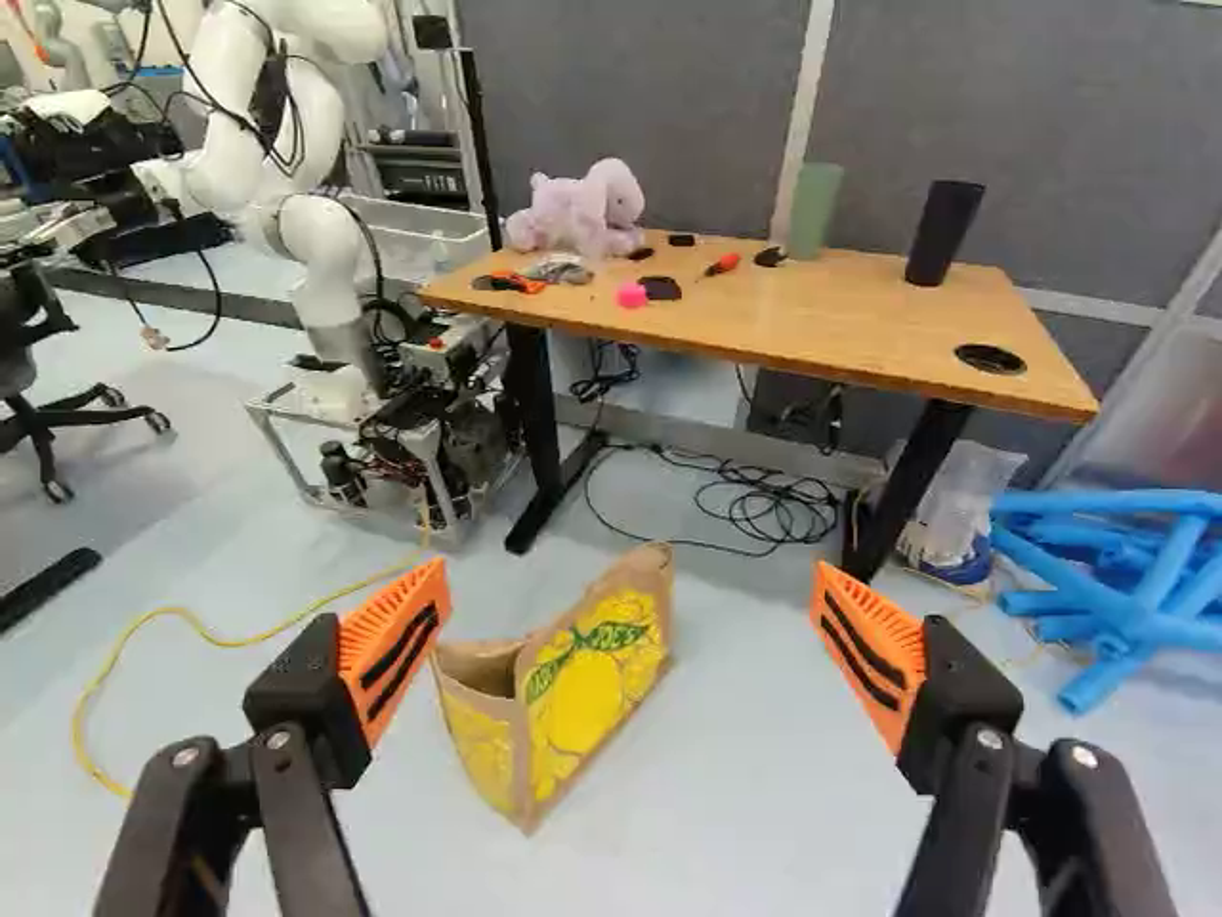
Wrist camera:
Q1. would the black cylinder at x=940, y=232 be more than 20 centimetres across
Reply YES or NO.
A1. NO

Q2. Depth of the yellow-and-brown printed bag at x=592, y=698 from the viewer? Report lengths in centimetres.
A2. 87.3 centimetres or so.

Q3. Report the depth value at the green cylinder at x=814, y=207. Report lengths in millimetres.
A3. Roughly 918 millimetres.

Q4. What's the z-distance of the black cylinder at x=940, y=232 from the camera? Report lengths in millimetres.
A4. About 814 millimetres from the camera.

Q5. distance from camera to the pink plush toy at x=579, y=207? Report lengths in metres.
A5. Looks like 0.912 metres.

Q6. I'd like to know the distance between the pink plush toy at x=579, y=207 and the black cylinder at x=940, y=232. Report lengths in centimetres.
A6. approx 67.6 centimetres

